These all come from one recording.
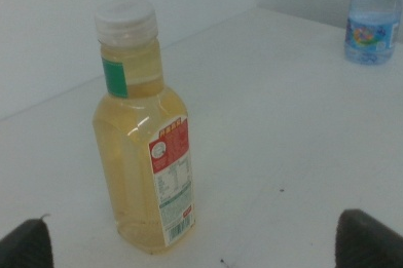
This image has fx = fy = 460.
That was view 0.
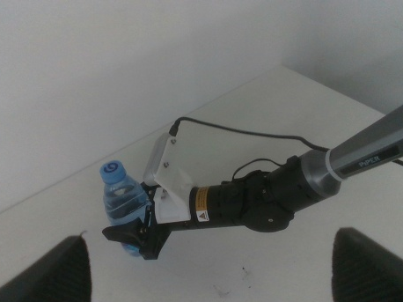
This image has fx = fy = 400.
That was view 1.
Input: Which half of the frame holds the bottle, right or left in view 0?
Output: left
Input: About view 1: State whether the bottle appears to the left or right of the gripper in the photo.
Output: left
